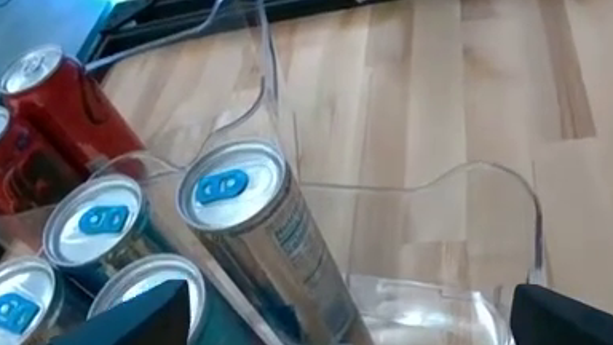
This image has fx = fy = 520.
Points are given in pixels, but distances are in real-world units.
[request] How much is the distance from pixel (232, 125) to pixel (238, 190)? Tell me briefly.
[reply] 25.5 centimetres
[request] Find out if pixel (238, 190) is farther than 10 centimetres from the camera
Answer yes or no.
[reply] Yes
[request] Pixel (5, 286) and pixel (232, 125): which of them is farther from the lens? Tell me briefly.
[reply] Pixel (232, 125), I'd say.
[request] Does pixel (134, 61) sit beyond the 90 centimetres mark from the camera? Answer yes or no.
[reply] No
[request] Could you check which is nearer to the camera, pixel (551, 104) or pixel (594, 202)? Tell me briefly.
[reply] Pixel (594, 202) sits closer.
[request] How far away from the viewer does pixel (11, 224) sit? Tell me briefly.
[reply] 36.5 centimetres or so.
[request] Pixel (11, 224) from pixel (551, 104), distance? Tell me briefly.
[reply] Roughly 40.3 centimetres in a straight line.
